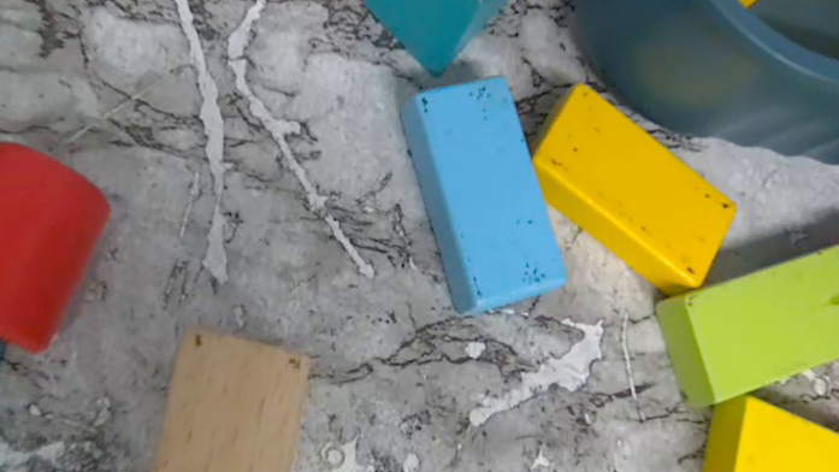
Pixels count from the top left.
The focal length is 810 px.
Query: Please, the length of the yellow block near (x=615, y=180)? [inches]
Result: At full length, the yellow block near (x=615, y=180) measures close to 2.3 inches.
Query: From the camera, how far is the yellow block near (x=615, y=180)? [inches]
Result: From the lens, the yellow block near (x=615, y=180) is about 8.8 inches away.
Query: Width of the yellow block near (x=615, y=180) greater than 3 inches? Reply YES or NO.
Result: NO
